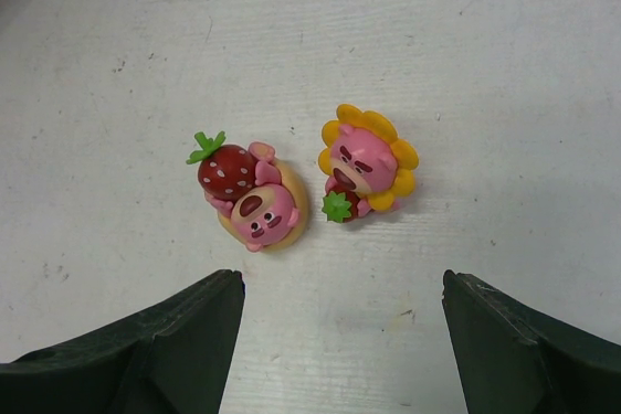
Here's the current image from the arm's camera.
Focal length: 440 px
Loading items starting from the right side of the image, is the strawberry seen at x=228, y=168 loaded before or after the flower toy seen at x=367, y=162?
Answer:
after
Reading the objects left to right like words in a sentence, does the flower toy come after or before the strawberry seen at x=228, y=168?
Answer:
after
